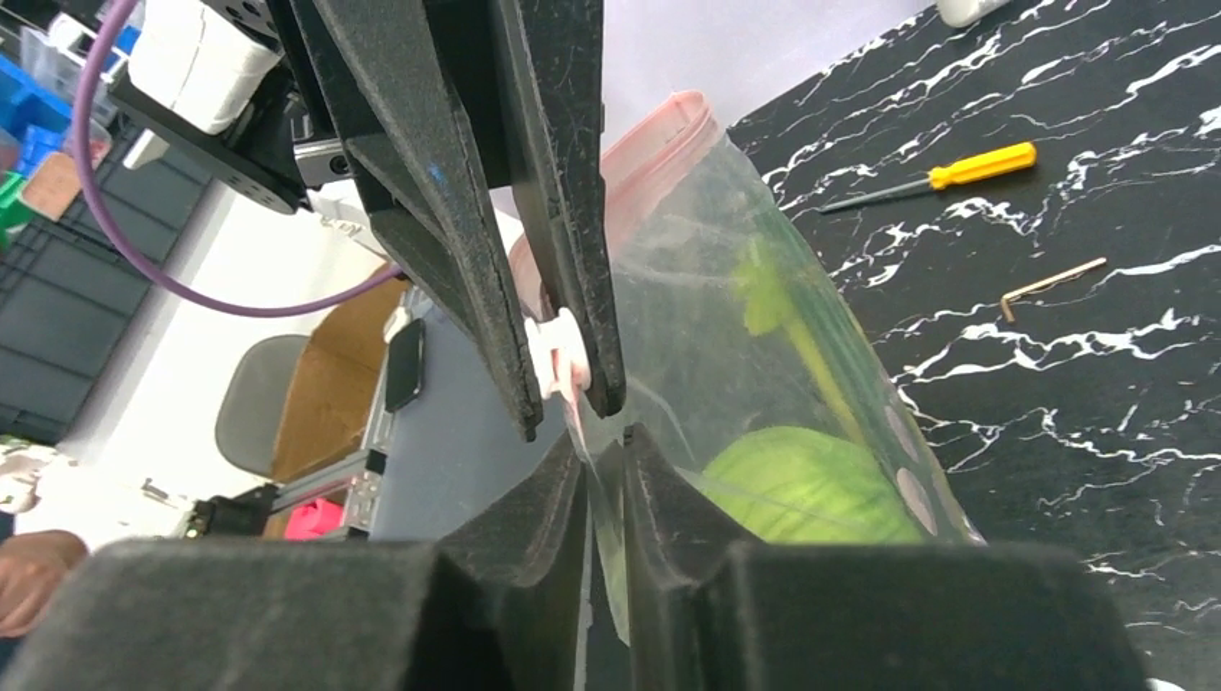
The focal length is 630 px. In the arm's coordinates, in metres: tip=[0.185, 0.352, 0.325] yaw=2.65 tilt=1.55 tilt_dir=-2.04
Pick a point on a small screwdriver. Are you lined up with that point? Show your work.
Small screwdriver: at (1015, 157)
Going straight down, the gripper lands at: (603, 431)
Error right in the picture ≈ 0.150 m
Error up in the picture ≈ 0.297 m
Picture right, in the arm's axes = (cos(yaw), sin(yaw)) = (cos(2.65), sin(2.65)) = (-0.882, 0.472)
Picture up, in the arm's axes = (-sin(yaw), cos(yaw)) = (-0.472, -0.882)
Move = error right × picture right + error up × picture up = 0.150 × (-0.882, 0.472) + 0.297 × (-0.472, -0.882) = (-0.272, -0.191) m
Goal = tip + move = (0.185, 0.352) + (-0.272, -0.191) = (-0.087, 0.161) m
Distance to move = √((-0.272)² + (-0.191)²) = 0.332 m
Lined up (within 0.02 m)? 0.332 ≥ 0.02, so no
